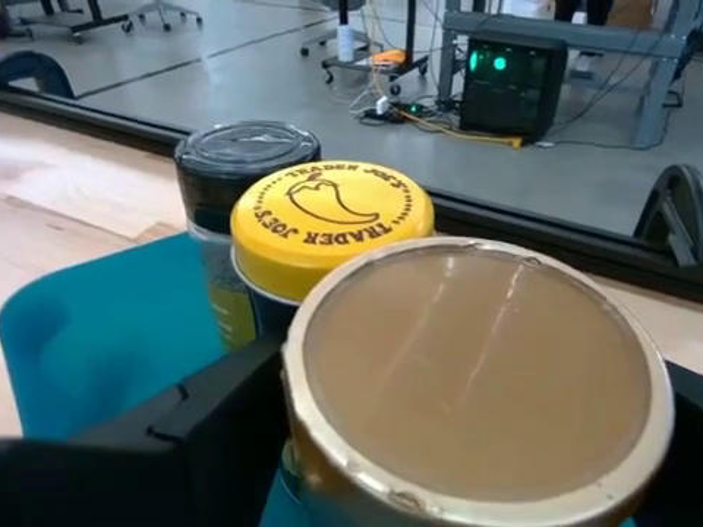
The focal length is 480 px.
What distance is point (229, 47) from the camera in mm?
4268

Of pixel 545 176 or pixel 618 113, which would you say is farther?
pixel 618 113

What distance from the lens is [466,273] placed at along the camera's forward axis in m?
0.09

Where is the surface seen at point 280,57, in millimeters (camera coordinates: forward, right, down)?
(4011, -576, -1697)

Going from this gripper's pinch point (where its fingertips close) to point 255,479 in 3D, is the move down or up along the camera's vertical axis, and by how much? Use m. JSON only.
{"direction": "down", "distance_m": 0.017}

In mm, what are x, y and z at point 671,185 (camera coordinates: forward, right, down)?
(279, 199, -49)

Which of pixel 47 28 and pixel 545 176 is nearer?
pixel 545 176

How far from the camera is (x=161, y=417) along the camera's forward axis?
0.07m

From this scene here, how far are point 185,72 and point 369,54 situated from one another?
1.39 metres

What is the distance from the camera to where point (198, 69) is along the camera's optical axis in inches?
148.07

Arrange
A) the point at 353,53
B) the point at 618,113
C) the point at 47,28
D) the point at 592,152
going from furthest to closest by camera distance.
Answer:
the point at 47,28 > the point at 353,53 > the point at 618,113 > the point at 592,152

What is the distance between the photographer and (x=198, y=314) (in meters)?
0.20

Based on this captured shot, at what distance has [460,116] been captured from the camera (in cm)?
287.0

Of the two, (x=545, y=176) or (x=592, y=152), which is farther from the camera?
(x=592, y=152)

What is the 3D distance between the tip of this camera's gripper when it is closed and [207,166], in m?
0.08

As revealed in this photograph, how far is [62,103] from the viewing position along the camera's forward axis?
0.45 meters

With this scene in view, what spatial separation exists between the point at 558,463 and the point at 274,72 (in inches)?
157.81

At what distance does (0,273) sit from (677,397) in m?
0.32

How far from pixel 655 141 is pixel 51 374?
317.5 centimetres

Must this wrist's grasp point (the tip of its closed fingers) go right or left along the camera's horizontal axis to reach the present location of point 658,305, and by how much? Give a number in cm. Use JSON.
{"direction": "right", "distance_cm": 14.7}

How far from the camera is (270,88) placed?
3.42m

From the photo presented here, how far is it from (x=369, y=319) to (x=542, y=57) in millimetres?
2840

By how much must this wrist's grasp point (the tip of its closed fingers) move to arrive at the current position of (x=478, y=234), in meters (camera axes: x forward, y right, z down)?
(0.186, 0.059, -0.037)

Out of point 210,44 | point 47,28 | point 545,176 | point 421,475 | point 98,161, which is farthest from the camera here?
point 47,28

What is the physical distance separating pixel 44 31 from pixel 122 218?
17.708ft

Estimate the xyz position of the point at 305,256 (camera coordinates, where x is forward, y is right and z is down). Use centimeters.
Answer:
(10.0, -0.9, -0.1)

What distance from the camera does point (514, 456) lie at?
0.06 meters
